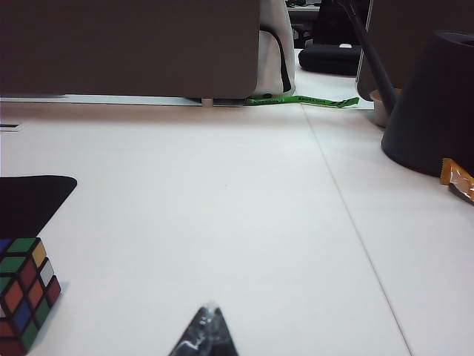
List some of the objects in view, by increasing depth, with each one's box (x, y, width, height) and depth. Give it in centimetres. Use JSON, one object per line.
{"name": "rubik's cube", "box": [0, 238, 61, 118], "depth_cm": 24.1}
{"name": "black mouse pad", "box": [0, 176, 77, 63], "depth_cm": 38.7}
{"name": "orange snack wrapper", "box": [440, 158, 34, 45], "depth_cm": 42.2}
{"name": "dark gray divider panel", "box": [357, 0, 117, 100], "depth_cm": 61.1}
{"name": "beige cup", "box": [369, 88, 32, 40], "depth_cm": 61.5}
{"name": "dark gray divider panel", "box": [0, 0, 259, 99], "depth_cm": 63.6}
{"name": "white bag", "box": [252, 0, 43, 97], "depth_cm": 70.1}
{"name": "green lanyard", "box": [244, 96, 115, 12], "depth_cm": 73.1}
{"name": "black case", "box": [298, 44, 63, 32], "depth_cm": 95.7}

